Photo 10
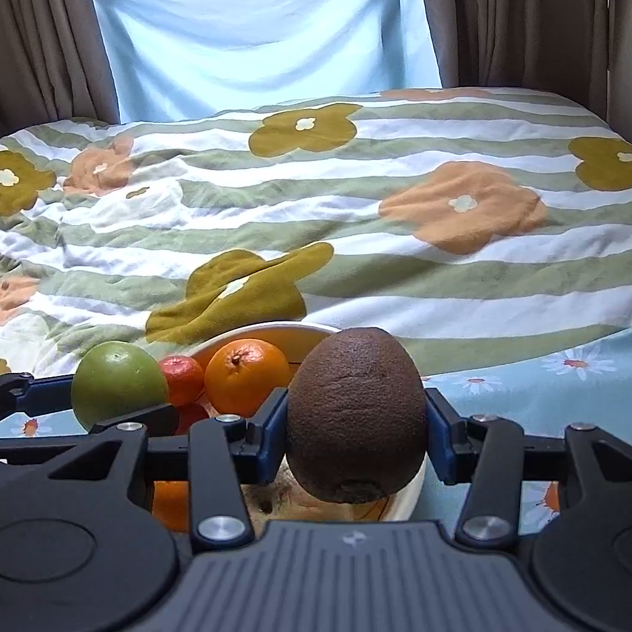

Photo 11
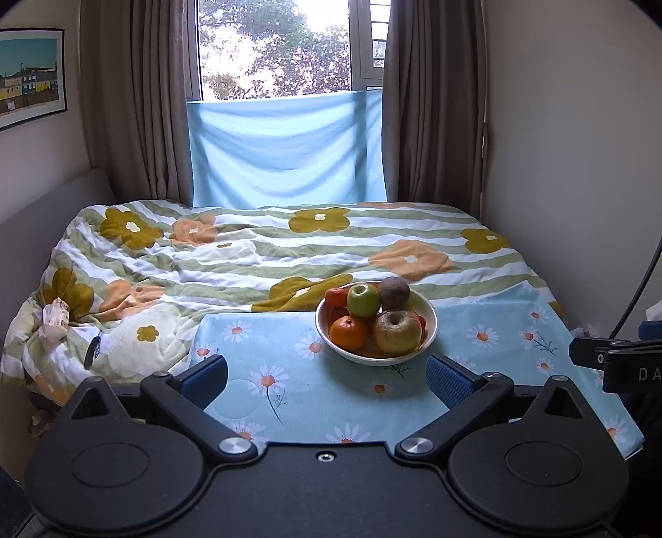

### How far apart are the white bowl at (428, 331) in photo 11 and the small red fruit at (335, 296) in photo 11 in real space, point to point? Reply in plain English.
The distance of the white bowl at (428, 331) in photo 11 from the small red fruit at (335, 296) in photo 11 is about 164 mm.

